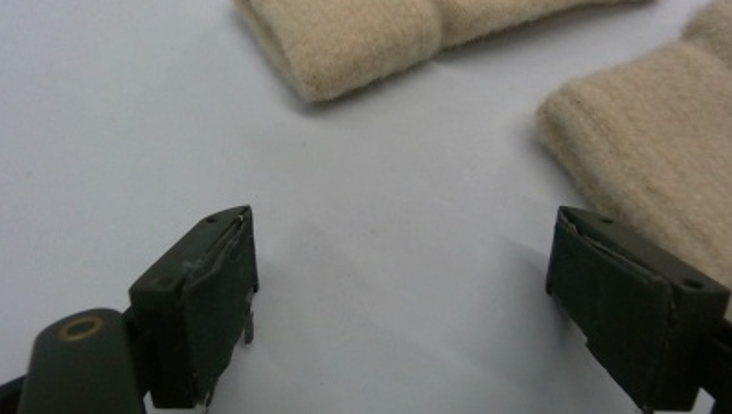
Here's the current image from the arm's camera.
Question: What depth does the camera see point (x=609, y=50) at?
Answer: 15.0 centimetres.

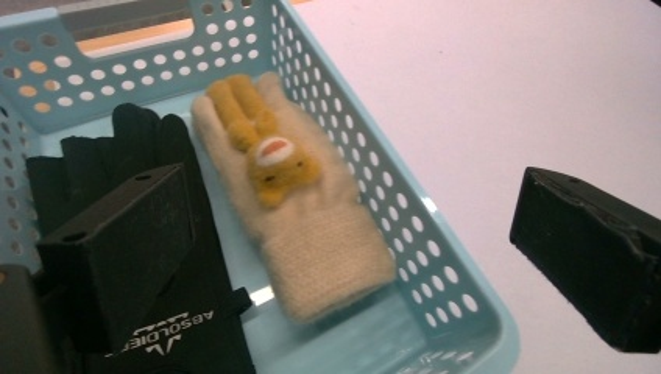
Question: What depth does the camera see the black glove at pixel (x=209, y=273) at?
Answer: 20.1 centimetres.

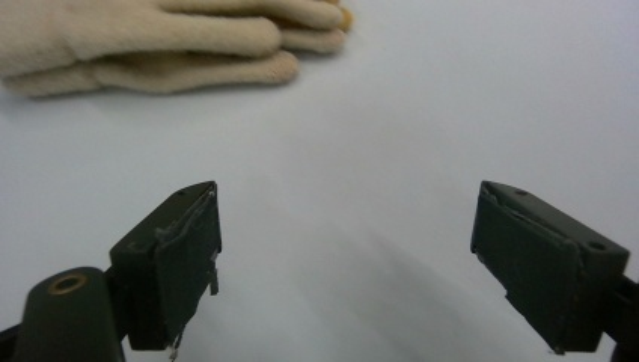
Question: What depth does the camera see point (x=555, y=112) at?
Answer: 17.3 centimetres.

